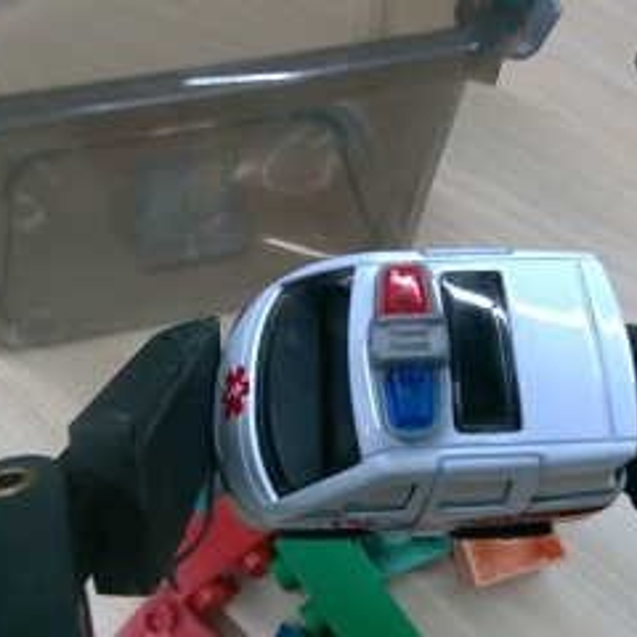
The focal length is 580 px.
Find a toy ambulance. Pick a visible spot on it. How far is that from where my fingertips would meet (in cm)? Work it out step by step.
Where the fingertips would meet: pixel (402, 351), depth ≈ 11.2 cm
Toy ambulance: pixel (431, 386), depth ≈ 7.1 cm
Ahead = object depth − fingertip depth = 7.1 − 11.2 = -4.1 cm
Right of the fingertips ≈ 0.0 cm
Down from the fingertips ≈ 0.2 cm
Total distance = √(ahead² + right² + down²) = √((-4.1)² + 0.0² + 0.2²) = 4.1 cm
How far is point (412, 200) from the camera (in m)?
0.21
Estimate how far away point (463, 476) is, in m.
0.07
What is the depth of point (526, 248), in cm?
27.3
